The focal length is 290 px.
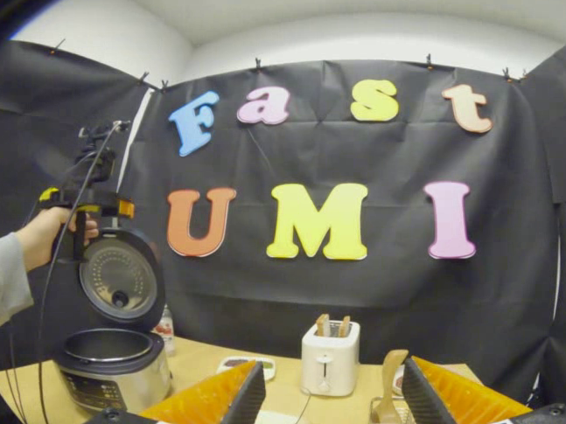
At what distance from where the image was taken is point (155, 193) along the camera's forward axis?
3.948 ft

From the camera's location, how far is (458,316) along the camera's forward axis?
73.3 centimetres

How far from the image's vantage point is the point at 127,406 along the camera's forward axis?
32.2 centimetres

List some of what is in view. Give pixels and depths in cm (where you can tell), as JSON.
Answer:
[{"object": "small dish", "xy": [269, 370]}, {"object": "rice cooker", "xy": [111, 367], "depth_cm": 34.0}, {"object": "bottle", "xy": [166, 328], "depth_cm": 72.9}, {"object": "white toaster", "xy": [330, 358], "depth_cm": 53.2}, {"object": "wooden spoon", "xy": [392, 367], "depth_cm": 32.1}]

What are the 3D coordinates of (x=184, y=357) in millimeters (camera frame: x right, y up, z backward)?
(-334, -497, -737)

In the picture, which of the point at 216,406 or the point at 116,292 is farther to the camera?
the point at 116,292

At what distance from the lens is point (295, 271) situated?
3.131 ft

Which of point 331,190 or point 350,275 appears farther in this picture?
point 331,190

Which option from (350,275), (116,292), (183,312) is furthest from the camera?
(183,312)

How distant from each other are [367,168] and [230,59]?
122.0cm

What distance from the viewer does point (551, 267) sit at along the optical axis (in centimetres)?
64.8

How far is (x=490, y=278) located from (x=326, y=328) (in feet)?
1.98

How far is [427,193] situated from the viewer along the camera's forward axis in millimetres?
895

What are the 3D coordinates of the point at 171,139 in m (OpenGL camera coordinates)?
(-0.559, 0.420, -1.281)

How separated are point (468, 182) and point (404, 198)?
25.9cm

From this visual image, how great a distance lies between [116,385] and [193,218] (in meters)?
0.84

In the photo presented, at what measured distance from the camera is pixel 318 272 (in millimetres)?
930

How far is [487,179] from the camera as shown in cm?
83.1
